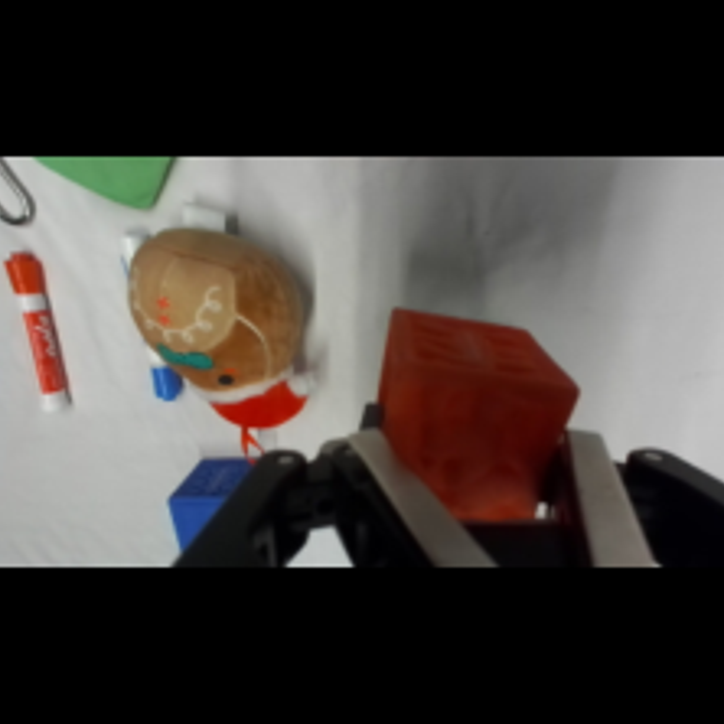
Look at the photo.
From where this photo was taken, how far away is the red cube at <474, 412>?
~4.5 in
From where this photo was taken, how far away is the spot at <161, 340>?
~8.5 in
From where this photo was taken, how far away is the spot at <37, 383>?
~11.9 in
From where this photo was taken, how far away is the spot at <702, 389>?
~10.6 in
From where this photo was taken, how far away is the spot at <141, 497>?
~13.6 in
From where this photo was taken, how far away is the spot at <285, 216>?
~10.3 in
